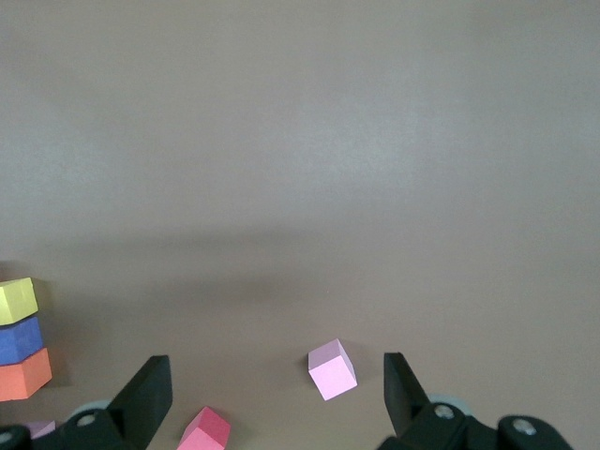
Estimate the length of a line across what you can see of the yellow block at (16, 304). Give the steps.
True size ≈ 6.7 cm
Edge pixels: (12, 280), (19, 320)
Apparent size = sqrt((19 - 12)^2 + (320 - 280)^2) = 41 px
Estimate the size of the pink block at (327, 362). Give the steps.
True size ≈ 8.2 cm
Edge pixels: (319, 346), (342, 392)
Apparent size = sqrt((342 - 319)^2 + (392 - 346)^2) = 51 px
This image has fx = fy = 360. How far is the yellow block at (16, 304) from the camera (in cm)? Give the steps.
Distance from the camera = focal length * true size / apparent size = 360 * 6.7 / 41 = 58.8 cm
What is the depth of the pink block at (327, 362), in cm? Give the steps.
Distance from the camera = focal length * true size / apparent size = 360 * 8.2 / 51 = 57.9 cm
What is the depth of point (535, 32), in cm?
57.8
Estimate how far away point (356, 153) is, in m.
0.60
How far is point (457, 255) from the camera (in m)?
0.62
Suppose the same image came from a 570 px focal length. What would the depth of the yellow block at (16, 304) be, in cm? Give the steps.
Distance from the camera = focal length * true size / apparent size = 570 * 6.7 / 41 = 93.1 cm
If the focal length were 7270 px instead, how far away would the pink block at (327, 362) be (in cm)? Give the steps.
Distance from the camera = focal length * true size / apparent size = 7270 * 8.2 / 51 = 1168.9 cm
